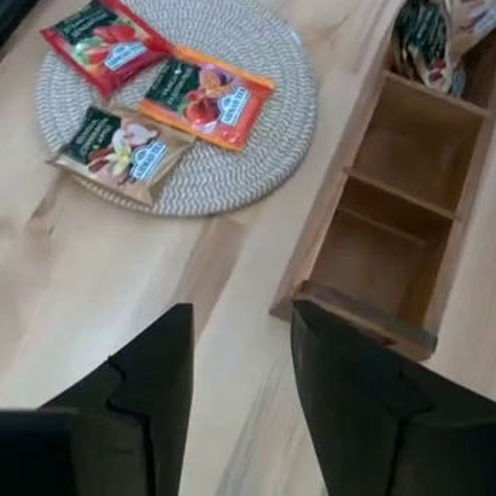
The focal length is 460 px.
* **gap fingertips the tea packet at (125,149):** 21cm
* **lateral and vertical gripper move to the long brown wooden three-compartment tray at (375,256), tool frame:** right 10cm / down 5cm
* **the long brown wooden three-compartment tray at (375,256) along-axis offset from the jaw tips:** 17cm
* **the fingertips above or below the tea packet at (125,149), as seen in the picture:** below
